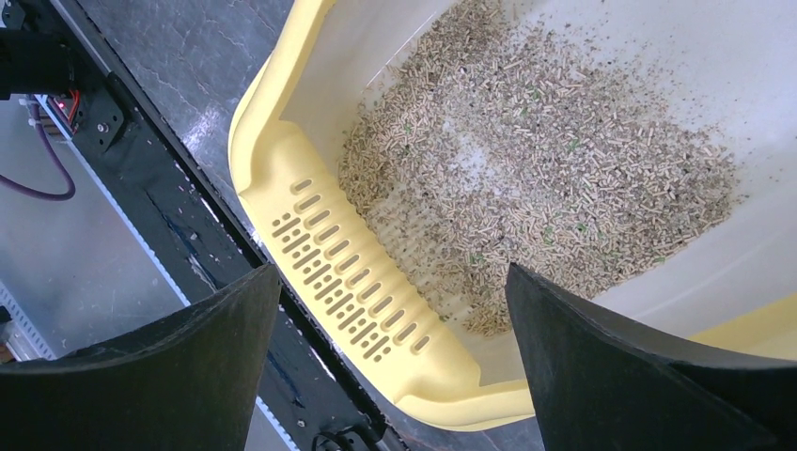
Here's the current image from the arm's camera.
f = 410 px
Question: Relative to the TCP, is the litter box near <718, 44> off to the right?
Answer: yes

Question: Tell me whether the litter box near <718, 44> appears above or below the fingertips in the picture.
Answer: above

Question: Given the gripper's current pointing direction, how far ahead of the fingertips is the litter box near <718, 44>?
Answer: 14.8 centimetres

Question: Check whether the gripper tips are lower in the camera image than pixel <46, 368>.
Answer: no

